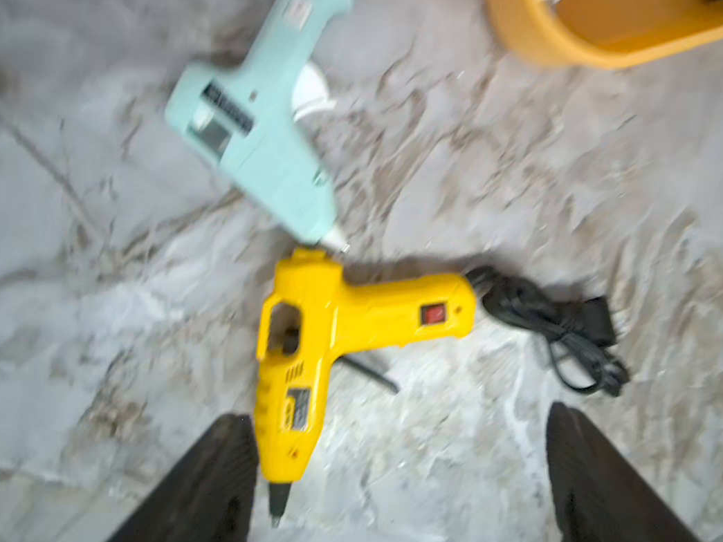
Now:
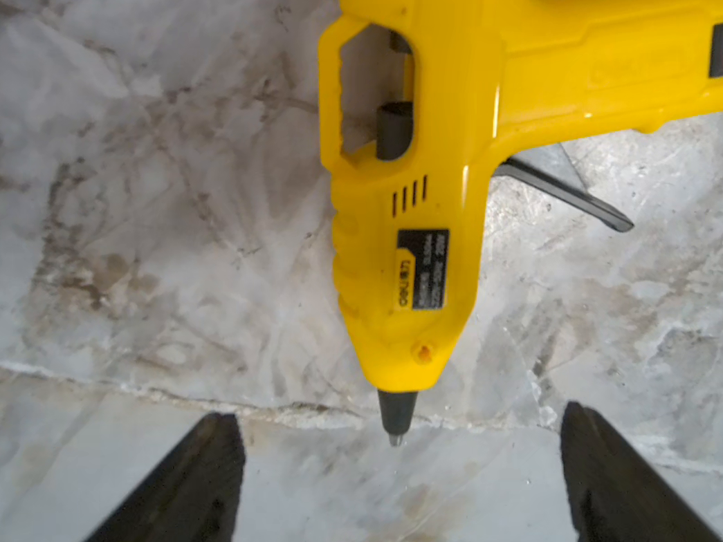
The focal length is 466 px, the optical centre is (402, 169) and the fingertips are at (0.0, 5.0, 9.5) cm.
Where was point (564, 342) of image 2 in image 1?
[377, 465]
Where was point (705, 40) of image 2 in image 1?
[417, 311]
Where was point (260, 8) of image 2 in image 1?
[236, 283]
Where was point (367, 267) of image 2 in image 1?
[271, 407]
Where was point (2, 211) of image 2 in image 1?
[79, 375]
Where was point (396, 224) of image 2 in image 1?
[287, 386]
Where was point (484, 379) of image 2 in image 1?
[331, 490]
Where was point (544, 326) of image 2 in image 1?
[366, 453]
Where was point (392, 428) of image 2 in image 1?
[274, 512]
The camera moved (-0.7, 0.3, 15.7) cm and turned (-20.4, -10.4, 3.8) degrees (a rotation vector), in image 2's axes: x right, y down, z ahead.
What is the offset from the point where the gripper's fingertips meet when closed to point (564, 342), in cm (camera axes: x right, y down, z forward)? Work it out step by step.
Same point in image 1: (377, 465)
Lens distortion: small
With the camera's turn undone = (377, 465) rotated by (20.4, 10.4, -3.8) degrees = (472, 268)
Disparity in x = 472 - 564 = -92 px
Pixels from centre = 472 - 402 = 70 px
Depth = (focal length × move right - pixels from centre × move ahead) / disparity = (466 × (-0.7) - 70 × 15.7) / (-92) = (-326.2 - 1099) / (-92) = -1425.2 / (-92) = 15.5 cm
Right of the camera ≈ 5.4 cm
Down from the camera ≈ 5.4 cm
Offset = (right, down, depth) - fingertips = (5.4, 5.4, 15.5) - (0.0, 5.0, 9.5) = (5.4, 0.4, 6.0) cm
Between the fingers? no
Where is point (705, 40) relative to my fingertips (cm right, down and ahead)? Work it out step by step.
Same point in image 1: (417, 311)
Lens distortion: small
With the camera's turn undone = (417, 311) rotated by (20.4, 10.4, -3.8) degrees = (505, 138)
Disparity in x = 505 - 705 = -200 px
Pixels from centre = 505 - 402 = 103 px
Depth = (focal length × move right - pixels from centre × move ahead) / disparity = (466 × (-0.7) - 103 × 15.7) / (-200) = (-326.2 - 1617.1) / (-200) = -1943.3 / (-200) = 9.7 cm
Right of the camera ≈ 6.3 cm
Down from the camera ≈ -2.5 cm
Offset = (right, down, depth) - fingertips = (6.3, -2.5, 9.7) - (0.0, 5.0, 9.5) = (6.3, -7.5, 0.2) cm
Between the fingers? no
